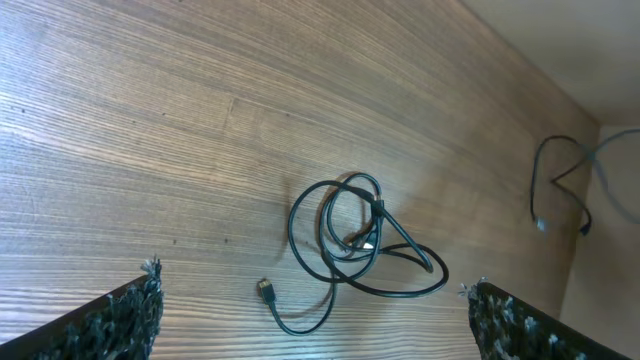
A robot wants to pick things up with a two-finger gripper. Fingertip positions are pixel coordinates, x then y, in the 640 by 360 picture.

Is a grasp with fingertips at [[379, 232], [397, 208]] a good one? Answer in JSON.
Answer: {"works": false, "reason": "slips"}

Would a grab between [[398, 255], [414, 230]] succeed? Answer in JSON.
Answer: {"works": true}

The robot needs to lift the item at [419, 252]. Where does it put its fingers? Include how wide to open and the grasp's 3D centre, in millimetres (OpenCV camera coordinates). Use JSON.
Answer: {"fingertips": [[393, 252], [413, 226]], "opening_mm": 55, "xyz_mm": [128, 90, 501]}

